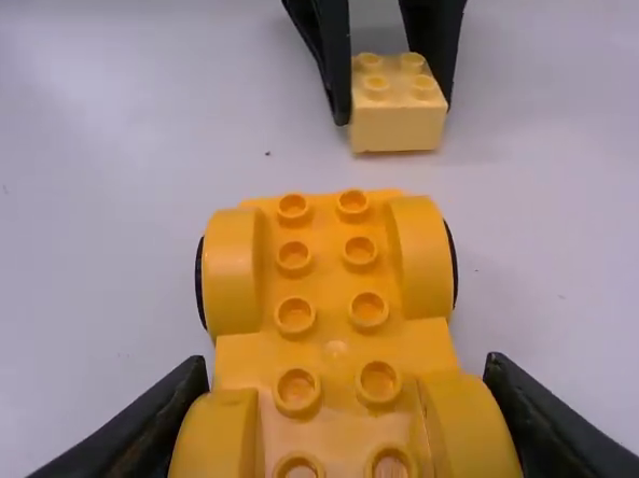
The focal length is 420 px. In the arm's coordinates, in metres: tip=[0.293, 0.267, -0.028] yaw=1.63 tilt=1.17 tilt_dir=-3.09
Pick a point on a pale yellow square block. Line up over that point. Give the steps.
Pale yellow square block: at (399, 101)
Spot straight below the gripper: (349, 379)
Gap right in the picture ~ 0.017 m
Gap up in the picture ~ 0.090 m
Picture right, in the arm's axes = (cos(yaw), sin(yaw)) = (cos(1.63), sin(1.63)) = (-0.059, 0.998)
Picture up, in the arm's axes = (-sin(yaw), cos(yaw)) = (-0.998, -0.059)
Move = gap right * picture right + gap up * picture up = 0.017 * (-0.059, 0.998) + 0.090 * (-0.998, -0.059) = (-0.091, 0.012) m
Target = tip + move = (0.293, 0.267) + (-0.091, 0.012) = (0.202, 0.279) m
Distance to move = sqrt((-0.091)**2 + 0.012**2) = 0.092 m
Lined up before moving (within 0.02 m)? 0.092 >= 0.02, so no
